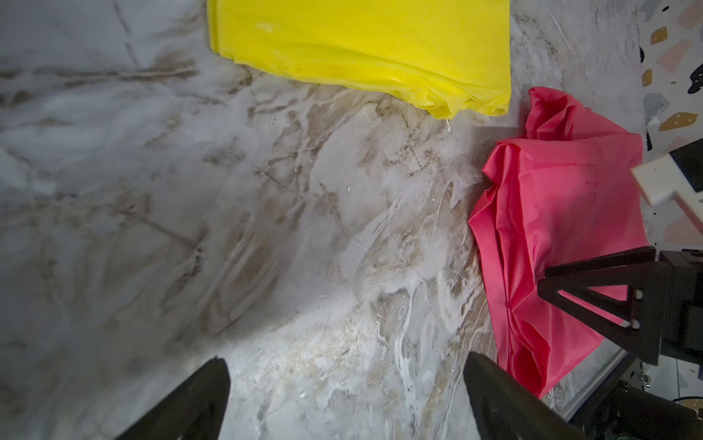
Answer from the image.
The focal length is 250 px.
The planar move that aligns the end effector with the cloth at pixel (557, 211) is 18.7 cm right and 0.1 cm up.
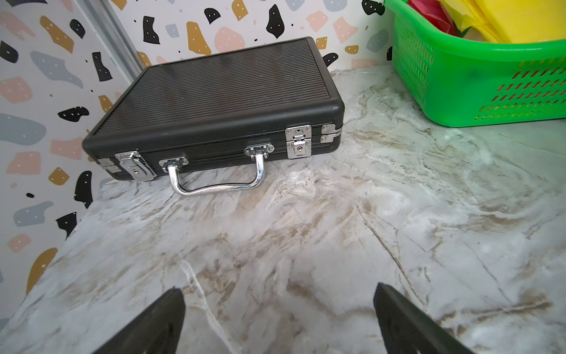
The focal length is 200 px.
The planar move that aligns the end effector with the black case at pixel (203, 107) is 9.0 cm left and 5.6 cm up.
